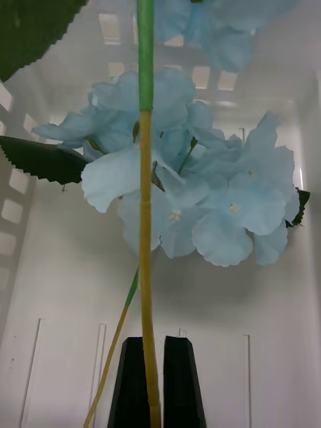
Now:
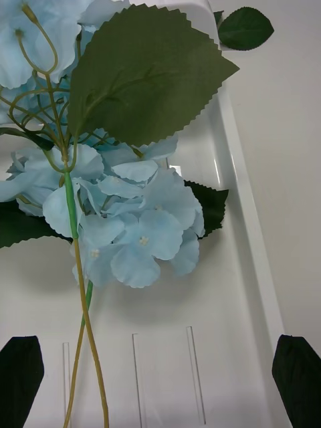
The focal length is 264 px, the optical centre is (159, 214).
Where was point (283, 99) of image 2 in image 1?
out of view
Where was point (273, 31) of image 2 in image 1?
out of view
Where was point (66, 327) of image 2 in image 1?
[106, 307]
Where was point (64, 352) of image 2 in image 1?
[99, 334]
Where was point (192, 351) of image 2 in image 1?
[249, 365]
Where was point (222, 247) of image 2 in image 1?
[296, 251]
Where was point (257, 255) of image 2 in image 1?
out of view
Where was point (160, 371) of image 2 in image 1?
[208, 381]
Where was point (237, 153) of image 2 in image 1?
out of view
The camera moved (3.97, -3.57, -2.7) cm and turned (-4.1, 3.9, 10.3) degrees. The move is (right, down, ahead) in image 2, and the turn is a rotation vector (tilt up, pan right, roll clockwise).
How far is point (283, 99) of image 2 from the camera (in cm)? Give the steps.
Match in image 1: out of view, so can't triangulate
Depth by eye ≈ 29.8 cm
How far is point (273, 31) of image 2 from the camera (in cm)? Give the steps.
Match in image 1: out of view, so can't triangulate
Depth by eye ≈ 32.2 cm
